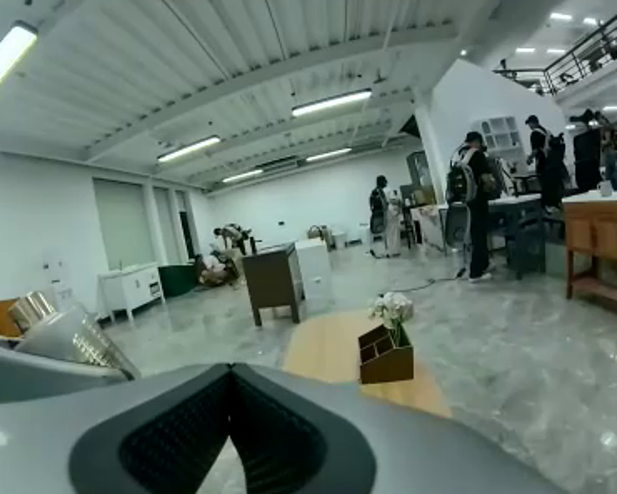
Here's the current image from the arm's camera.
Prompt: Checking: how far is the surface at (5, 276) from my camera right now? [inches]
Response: It's about 60.2 in away.

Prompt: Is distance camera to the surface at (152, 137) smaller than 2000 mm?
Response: no

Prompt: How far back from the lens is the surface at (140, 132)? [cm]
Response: 267.8 cm from the camera.

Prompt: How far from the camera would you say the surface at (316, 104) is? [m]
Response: Estimated at 3.259 m.

